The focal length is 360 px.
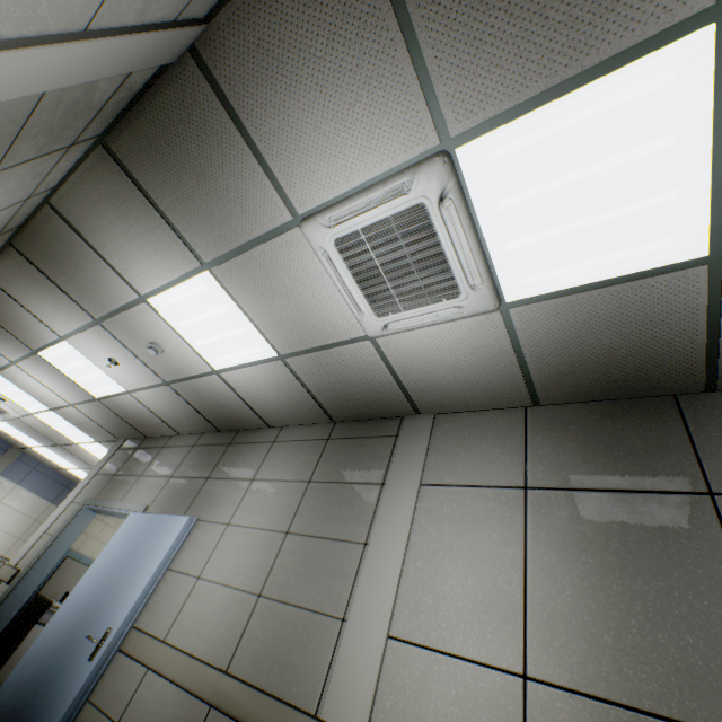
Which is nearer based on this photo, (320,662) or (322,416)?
(320,662)

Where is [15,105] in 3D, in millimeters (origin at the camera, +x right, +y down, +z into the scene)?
(-1363, -1007, 1423)

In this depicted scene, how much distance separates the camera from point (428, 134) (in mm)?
1770

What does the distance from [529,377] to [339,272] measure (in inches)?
62.1

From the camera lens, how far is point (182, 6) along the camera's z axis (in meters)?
1.51

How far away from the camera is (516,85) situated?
1.54 meters

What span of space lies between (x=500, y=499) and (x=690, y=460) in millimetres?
1084

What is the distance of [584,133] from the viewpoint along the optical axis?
1.58 metres

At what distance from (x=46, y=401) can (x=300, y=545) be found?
6.12 metres

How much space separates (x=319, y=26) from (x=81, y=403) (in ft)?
21.5

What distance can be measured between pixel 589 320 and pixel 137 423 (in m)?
6.23

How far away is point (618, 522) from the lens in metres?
2.03

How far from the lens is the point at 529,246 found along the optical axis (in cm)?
199

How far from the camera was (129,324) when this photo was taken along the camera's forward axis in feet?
12.4

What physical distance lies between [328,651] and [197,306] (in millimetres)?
2809

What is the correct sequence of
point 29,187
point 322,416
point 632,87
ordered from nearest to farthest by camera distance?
1. point 632,87
2. point 29,187
3. point 322,416

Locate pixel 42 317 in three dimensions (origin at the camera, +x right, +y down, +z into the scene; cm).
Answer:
(-377, -51, 427)

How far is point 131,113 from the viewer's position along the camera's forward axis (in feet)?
7.09

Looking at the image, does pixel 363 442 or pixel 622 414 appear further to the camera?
pixel 363 442

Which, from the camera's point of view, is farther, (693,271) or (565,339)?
(565,339)

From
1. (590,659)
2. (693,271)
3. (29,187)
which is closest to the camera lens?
(590,659)

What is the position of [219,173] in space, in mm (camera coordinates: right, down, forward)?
(-885, -1175, 2258)

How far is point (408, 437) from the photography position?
321 centimetres
